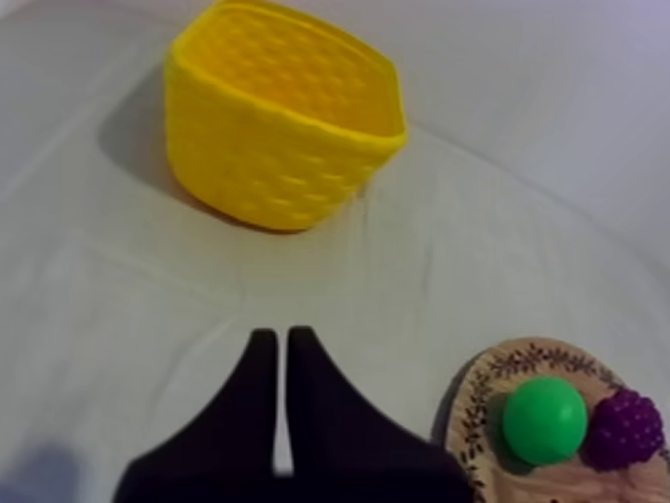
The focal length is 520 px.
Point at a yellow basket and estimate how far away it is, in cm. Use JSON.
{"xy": [286, 126], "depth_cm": 34.7}
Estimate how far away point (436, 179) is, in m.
0.604
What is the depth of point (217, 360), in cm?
33.4
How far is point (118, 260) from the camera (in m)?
0.365
